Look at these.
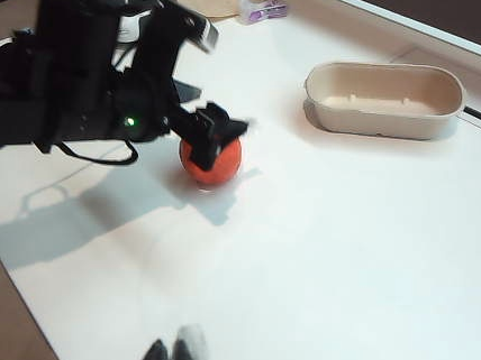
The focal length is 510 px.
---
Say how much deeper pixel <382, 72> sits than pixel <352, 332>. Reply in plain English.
Close to 8.8 in.
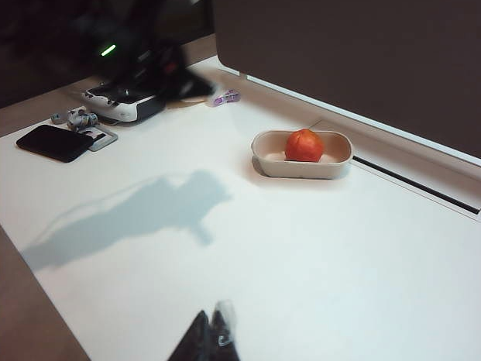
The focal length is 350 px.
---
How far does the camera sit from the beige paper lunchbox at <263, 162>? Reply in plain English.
Approximately 25.9 in.
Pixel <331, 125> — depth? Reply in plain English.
Close to 32.3 in.
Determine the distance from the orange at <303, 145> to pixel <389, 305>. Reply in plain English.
The distance is about 12.1 in.
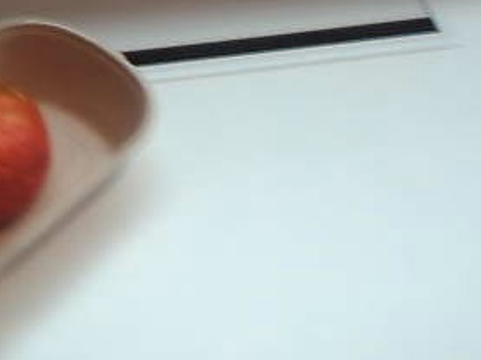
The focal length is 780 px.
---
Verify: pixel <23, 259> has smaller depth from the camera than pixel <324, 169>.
yes
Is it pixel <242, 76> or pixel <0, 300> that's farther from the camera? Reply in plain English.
Probably pixel <242, 76>.
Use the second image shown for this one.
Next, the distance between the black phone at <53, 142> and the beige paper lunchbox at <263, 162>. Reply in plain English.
Straight line: 18.9 in.
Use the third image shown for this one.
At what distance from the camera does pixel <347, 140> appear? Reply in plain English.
18.3 in.
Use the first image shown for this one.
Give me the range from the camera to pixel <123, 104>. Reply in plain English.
Approximately 17.2 in.
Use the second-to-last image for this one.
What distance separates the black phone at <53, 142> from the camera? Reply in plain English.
I'd say 31.2 in.
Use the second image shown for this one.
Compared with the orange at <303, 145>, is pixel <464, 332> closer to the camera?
yes
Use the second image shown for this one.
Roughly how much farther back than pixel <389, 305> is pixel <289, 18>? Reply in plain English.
13.2 in, approximately.
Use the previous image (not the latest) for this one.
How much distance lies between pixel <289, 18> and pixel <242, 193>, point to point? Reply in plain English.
About 17.1 in, straight-line.
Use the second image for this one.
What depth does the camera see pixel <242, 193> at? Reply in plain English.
Maybe 25.5 in.
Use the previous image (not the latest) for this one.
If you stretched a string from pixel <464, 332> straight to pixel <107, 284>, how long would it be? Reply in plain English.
18.7 in or so.
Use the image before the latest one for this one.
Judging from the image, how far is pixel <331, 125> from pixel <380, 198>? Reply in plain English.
Approximately 10.0 in.
